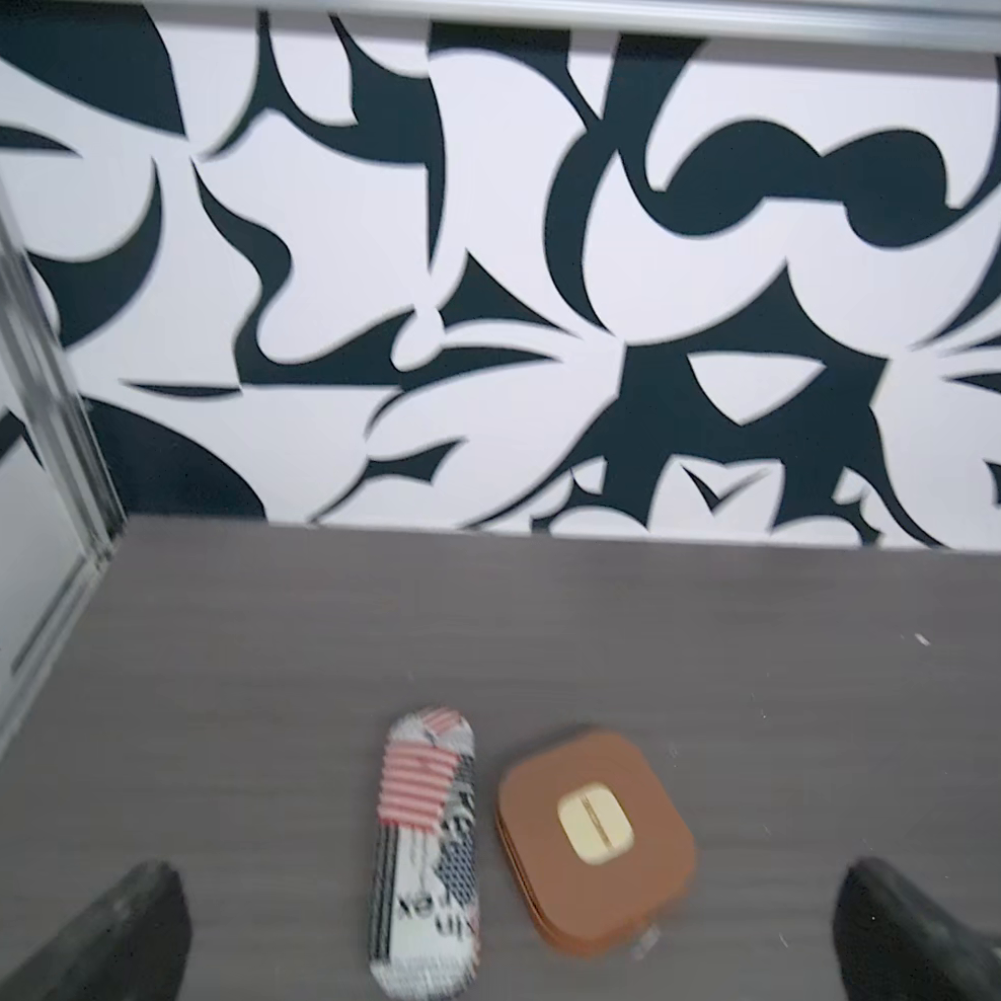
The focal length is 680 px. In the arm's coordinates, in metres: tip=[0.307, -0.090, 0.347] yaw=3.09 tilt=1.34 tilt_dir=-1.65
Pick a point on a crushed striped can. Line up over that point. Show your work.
Crushed striped can: pixel (426, 856)
Spot straight below the gripper: below the picture
Gap right in the picture ~ -0.018 m
Gap up in the picture ~ 0.145 m
Picture right, in the arm's axes = (cos(yaw), sin(yaw)) = (cos(3.09), sin(3.09)) = (-0.999, 0.052)
Picture up, in the arm's axes = (-sin(yaw), cos(yaw)) = (-0.052, -0.999)
Move = gap right * picture right + gap up * picture up = -0.018 * (-0.999, 0.052) + 0.145 * (-0.052, -0.999) = (0.010, -0.146) m
Goal = tip + move = (0.307, -0.090) + (0.010, -0.146) = (0.317, -0.236) m
Length of the move = sqrt(0.010**2 + (-0.146)**2) = 0.146 m
Already lined up (within 0.02 m)? 0.146 >= 0.02, so no
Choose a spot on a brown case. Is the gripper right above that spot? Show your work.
Brown case: pixel (598, 842)
Spot straight below the gripper: below the picture
Gap right in the picture ~ 0.088 m
Gap up in the picture ~ 0.161 m
Picture right, in the arm's axes = (cos(yaw), sin(yaw)) = (cos(3.09), sin(3.09)) = (-0.999, 0.052)
Picture up, in the arm's axes = (-sin(yaw), cos(yaw)) = (-0.052, -0.999)
Move = gap right * picture right + gap up * picture up = 0.088 * (-0.999, 0.052) + 0.161 * (-0.052, -0.999) = (-0.096, -0.156) m
Goal = tip + move = (0.307, -0.090) + (-0.096, -0.156) = (0.211, -0.246) m
Length of the move = sqrt((-0.096)**2 + (-0.156)**2) = 0.183 m
Lined up (within 0.02 m)? 0.183 >= 0.02, so no
